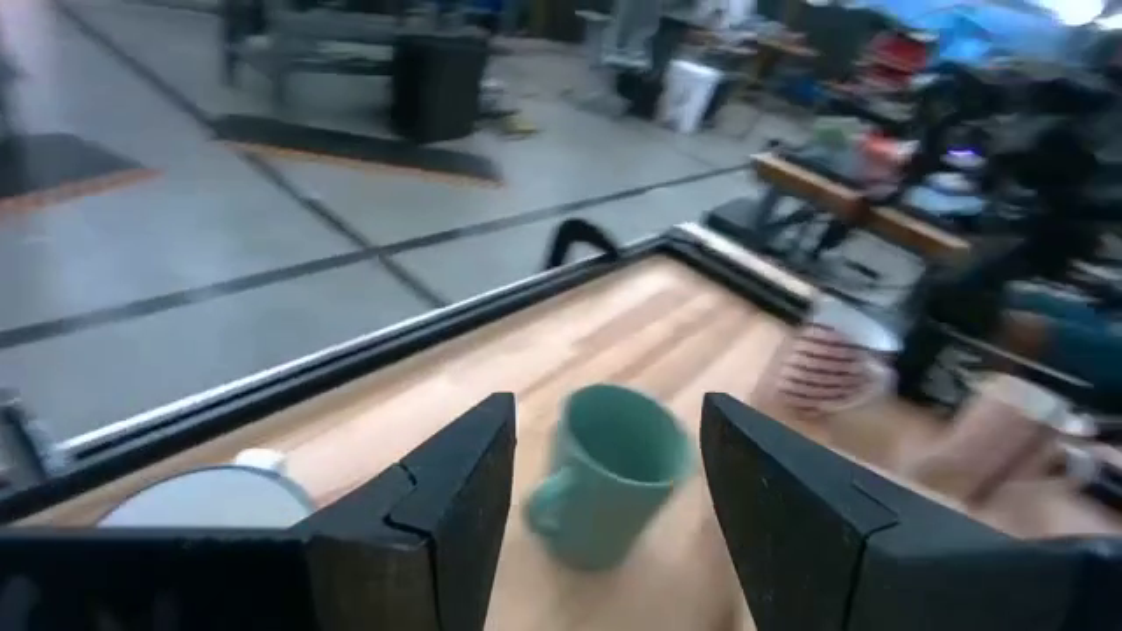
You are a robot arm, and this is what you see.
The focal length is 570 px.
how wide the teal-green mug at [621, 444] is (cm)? 7.5 centimetres
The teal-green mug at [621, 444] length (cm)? 11.8 centimetres
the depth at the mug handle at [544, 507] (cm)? 32.2 centimetres
